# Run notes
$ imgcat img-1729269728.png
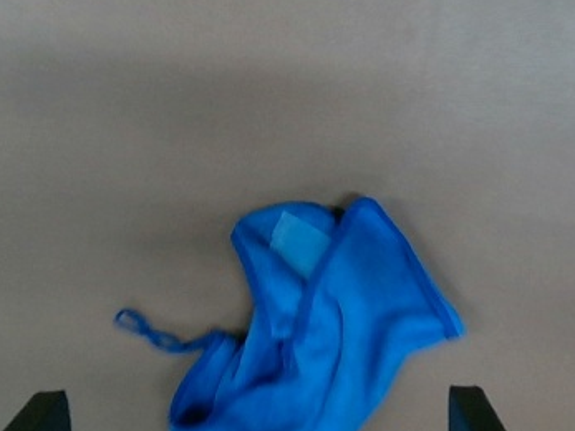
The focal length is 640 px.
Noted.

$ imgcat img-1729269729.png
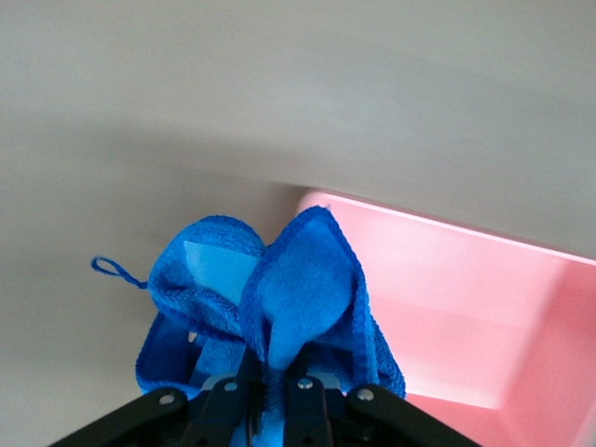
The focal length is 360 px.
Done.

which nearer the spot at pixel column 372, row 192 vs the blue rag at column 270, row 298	The blue rag at column 270, row 298
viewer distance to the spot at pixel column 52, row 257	39 centimetres
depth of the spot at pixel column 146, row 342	18 centimetres
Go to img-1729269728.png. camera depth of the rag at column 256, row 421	36 centimetres
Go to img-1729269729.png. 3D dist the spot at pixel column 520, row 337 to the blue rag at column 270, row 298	41 centimetres
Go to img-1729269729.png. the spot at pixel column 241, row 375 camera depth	13 centimetres
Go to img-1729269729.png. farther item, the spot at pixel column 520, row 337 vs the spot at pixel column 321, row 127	The spot at pixel column 520, row 337
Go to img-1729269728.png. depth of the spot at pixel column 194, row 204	36 centimetres
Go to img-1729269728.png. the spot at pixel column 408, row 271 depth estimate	34 centimetres
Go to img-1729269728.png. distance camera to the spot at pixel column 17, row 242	38 centimetres
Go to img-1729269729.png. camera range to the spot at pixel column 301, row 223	15 centimetres
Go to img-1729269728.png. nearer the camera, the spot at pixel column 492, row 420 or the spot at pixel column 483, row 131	The spot at pixel column 492, row 420
